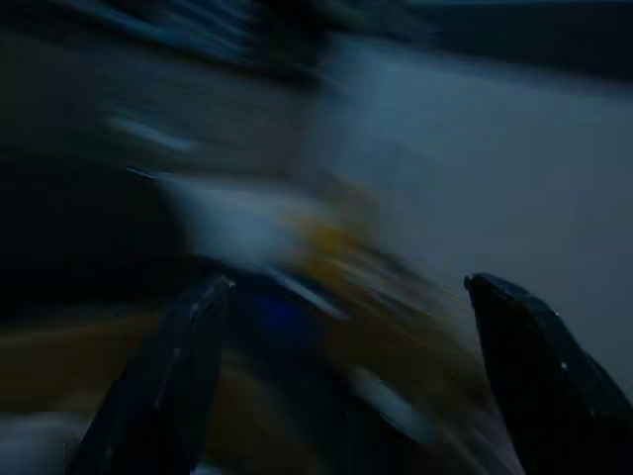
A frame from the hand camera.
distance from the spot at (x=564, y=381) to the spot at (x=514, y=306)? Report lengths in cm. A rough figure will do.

Close to 2 centimeters.

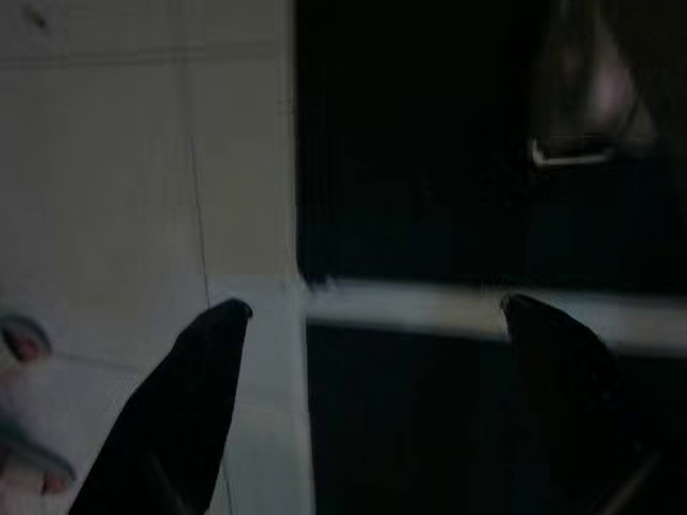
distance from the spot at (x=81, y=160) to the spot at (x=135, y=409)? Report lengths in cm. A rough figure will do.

Close to 88 centimeters.

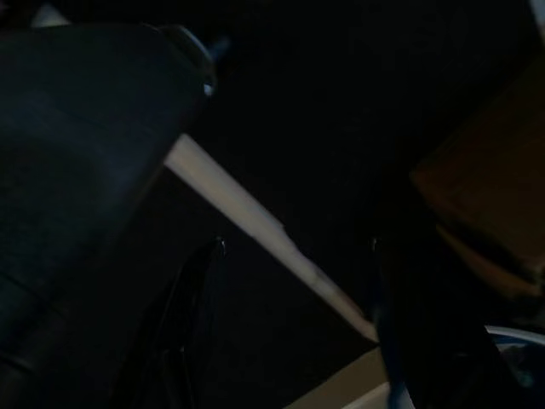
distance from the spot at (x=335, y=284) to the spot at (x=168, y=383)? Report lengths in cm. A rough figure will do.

Close to 72 centimeters.

